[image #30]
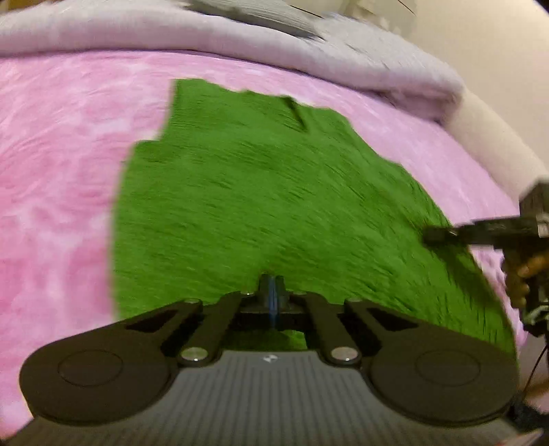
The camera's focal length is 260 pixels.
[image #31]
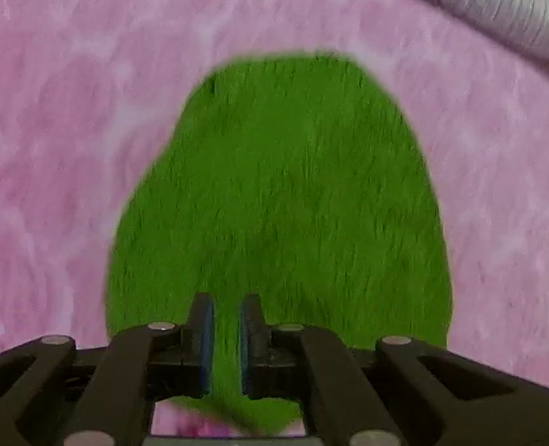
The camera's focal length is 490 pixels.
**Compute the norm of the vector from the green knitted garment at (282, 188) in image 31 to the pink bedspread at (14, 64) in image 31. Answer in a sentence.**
The distance of the green knitted garment at (282, 188) in image 31 from the pink bedspread at (14, 64) in image 31 is about 33.5 cm.

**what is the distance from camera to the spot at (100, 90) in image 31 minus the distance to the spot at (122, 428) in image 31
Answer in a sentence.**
Subtracting the depth of the spot at (122, 428) in image 31 from that of the spot at (100, 90) in image 31 gives 45.0 cm.

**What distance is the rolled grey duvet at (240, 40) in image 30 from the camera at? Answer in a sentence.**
The camera sees the rolled grey duvet at (240, 40) in image 30 at a depth of 50.2 cm.

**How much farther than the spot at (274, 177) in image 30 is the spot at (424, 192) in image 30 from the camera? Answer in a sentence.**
Along the optical axis, the spot at (424, 192) in image 30 is offset behind the spot at (274, 177) in image 30 by 11.5 cm.

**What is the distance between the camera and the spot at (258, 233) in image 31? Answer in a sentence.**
The camera is separated from the spot at (258, 233) in image 31 by 47.2 cm.

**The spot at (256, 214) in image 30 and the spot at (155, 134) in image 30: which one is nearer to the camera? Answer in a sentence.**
Of the spot at (256, 214) in image 30 and the spot at (155, 134) in image 30, the lower depth value goes to the spot at (256, 214) in image 30.

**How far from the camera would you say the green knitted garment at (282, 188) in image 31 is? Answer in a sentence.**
Along the camera's viewing axis, the green knitted garment at (282, 188) in image 31 is 50.1 cm out.

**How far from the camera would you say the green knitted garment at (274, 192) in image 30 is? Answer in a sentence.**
The green knitted garment at (274, 192) in image 30 sits 22.9 cm from the camera.

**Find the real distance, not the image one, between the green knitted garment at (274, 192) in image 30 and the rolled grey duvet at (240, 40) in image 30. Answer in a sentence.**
distance from the green knitted garment at (274, 192) in image 30 to the rolled grey duvet at (240, 40) in image 30 is roughly 50.1 cm

